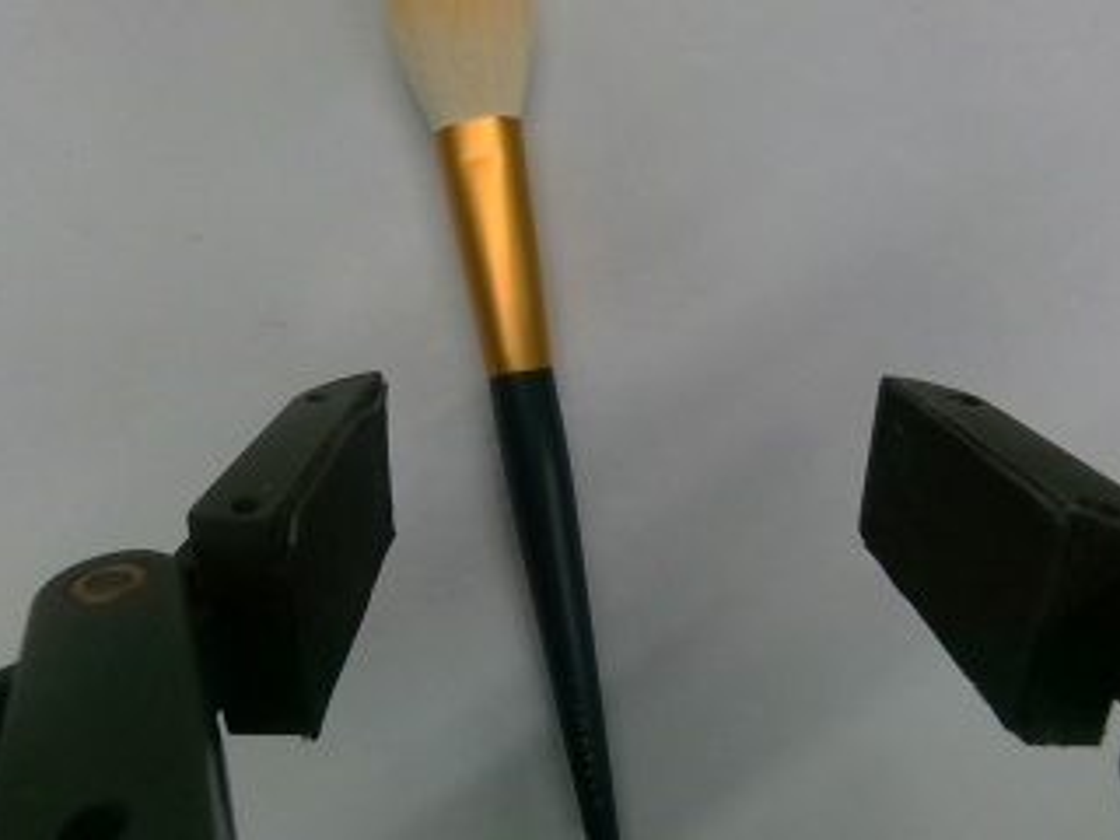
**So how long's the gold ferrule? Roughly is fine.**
5 centimetres

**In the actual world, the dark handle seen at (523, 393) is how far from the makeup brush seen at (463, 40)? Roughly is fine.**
7 centimetres

